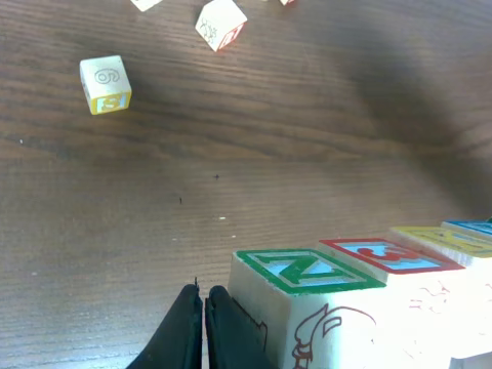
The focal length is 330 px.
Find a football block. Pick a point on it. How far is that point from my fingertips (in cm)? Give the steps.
Where the fingertips would meet: pixel (202, 303), depth: about 9.5 cm
Football block: pixel (308, 296), depth: about 6.7 cm
Ahead = object depth - fingertip depth = 6.7 - 9.5 = -2.8 cm
Right of the fingertips: about 2.2 cm
Down from the fingertips: about -1.1 cm
Straight-line distance = sqrt(ahead^2 + right^2 + down^2) = sqrt((-2.8)^2 + 2.2^2 + (-1.1)^2) = 3.7 cm
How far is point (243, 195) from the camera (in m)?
0.290
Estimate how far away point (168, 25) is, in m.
0.305
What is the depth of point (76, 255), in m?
0.237
